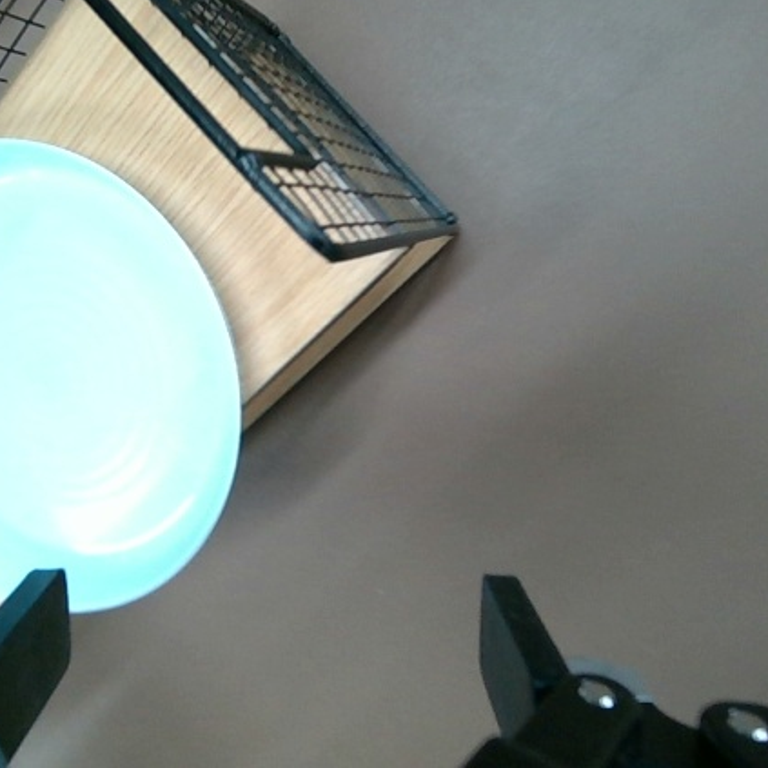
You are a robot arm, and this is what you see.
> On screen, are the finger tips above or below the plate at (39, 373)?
Below.
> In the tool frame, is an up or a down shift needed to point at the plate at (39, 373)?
Up.
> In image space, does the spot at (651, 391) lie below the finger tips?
No.
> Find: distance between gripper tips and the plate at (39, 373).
17.1 centimetres.
